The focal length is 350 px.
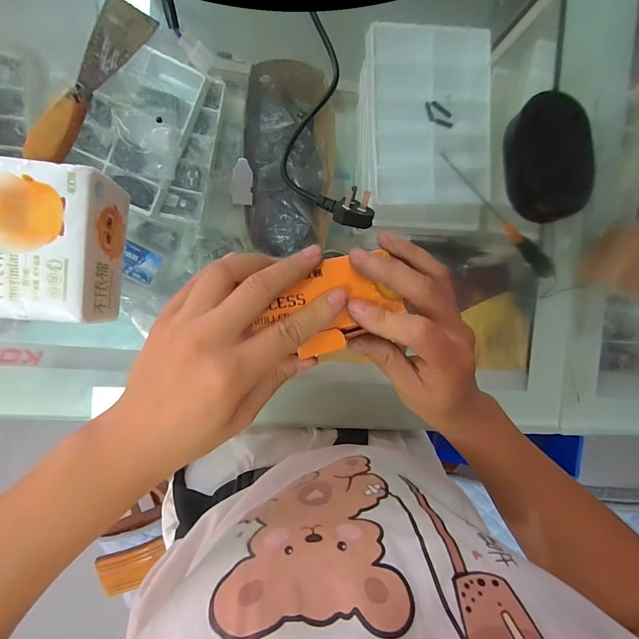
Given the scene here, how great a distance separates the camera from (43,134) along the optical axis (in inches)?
11.42

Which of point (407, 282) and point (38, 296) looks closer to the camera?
point (407, 282)

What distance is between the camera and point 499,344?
2.248 feet

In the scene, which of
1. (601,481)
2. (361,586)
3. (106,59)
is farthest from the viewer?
(601,481)

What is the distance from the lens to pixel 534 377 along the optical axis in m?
0.396

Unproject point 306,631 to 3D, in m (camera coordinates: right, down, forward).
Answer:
(-0.005, 0.131, 0.145)

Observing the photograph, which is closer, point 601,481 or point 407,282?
point 407,282

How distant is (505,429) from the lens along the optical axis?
0.838 feet

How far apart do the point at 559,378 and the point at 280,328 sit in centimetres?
37.2

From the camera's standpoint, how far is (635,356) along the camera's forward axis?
1.656 feet

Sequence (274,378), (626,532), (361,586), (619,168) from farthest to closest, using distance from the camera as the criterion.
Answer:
(619,168) > (626,532) > (274,378) > (361,586)

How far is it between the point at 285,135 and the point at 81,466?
1.800ft

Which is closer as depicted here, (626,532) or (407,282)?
(407,282)

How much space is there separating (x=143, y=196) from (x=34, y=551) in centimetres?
49.8

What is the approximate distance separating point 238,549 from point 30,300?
22.0 centimetres

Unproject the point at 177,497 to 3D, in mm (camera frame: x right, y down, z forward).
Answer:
(-130, 162, 316)

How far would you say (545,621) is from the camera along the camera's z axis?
0.151 meters

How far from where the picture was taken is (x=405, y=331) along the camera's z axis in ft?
0.618

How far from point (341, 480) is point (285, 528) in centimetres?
5.4

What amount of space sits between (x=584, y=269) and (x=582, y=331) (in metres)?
0.074

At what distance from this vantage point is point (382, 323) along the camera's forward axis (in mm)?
194

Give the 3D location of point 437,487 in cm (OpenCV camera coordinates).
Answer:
(10.8, 15.3, 31.6)

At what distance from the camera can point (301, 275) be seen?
0.196 m
